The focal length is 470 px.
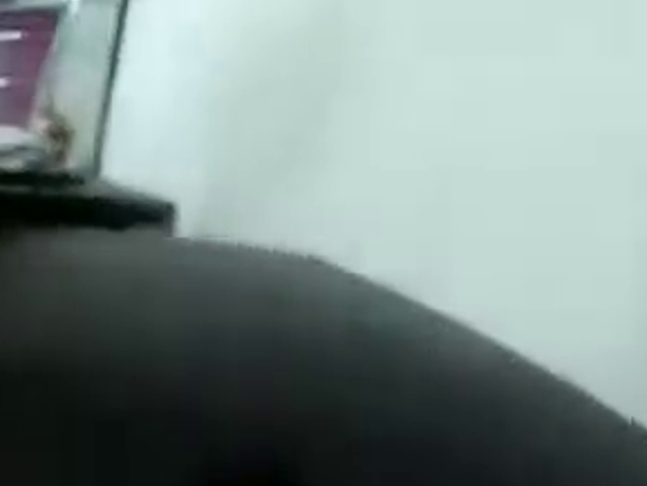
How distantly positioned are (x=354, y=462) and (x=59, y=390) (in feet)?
0.45

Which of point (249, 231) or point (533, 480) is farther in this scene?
point (249, 231)

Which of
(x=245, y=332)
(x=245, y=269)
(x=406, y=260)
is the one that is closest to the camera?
(x=245, y=332)

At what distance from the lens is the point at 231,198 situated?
3.567 ft

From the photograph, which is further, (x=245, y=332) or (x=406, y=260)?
(x=406, y=260)

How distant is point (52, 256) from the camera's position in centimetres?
42.7

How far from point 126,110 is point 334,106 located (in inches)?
56.03

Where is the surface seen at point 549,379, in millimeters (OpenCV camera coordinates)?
(225, 115, 409)

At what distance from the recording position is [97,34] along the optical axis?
2111 mm

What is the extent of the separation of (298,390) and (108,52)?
7.893 feet

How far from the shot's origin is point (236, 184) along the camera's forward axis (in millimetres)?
1069

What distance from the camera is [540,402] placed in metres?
0.33

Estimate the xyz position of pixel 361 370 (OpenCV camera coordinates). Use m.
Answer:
(0.027, 0.082, 0.305)

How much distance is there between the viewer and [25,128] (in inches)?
23.09

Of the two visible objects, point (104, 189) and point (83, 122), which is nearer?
point (104, 189)

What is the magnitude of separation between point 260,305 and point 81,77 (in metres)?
2.26

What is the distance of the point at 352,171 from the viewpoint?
76.0cm

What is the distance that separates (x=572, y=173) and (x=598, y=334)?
0.542ft

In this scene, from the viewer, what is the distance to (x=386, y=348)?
1.206 feet

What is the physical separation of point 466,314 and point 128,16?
2.20 m

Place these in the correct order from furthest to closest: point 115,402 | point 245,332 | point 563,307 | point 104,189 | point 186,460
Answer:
point 104,189 > point 563,307 > point 245,332 > point 115,402 > point 186,460

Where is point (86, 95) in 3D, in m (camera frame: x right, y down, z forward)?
(-1.141, -0.814, 2.137)

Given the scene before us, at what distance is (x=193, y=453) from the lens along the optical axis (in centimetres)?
16.2
